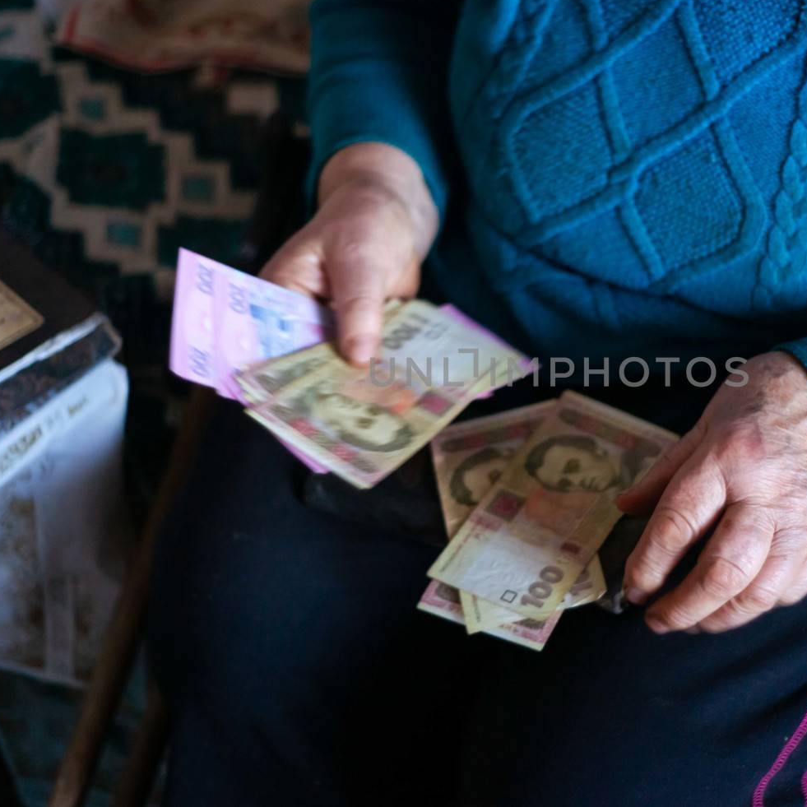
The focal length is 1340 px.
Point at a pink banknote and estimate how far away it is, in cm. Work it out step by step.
Pixel: (237, 326)
Edge pixels: (173, 299), (326, 339)
Span in the image = √((326 − 173)² + (339 − 299)²) = 158 px
Actual span ≈ 9.0 cm
Depth = focal length × actual span ÷ span in the image = 1340 × 9.0 ÷ 158 = 76.3 cm
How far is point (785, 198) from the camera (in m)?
0.715
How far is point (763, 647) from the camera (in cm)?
69.5
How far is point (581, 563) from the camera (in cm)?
70.4
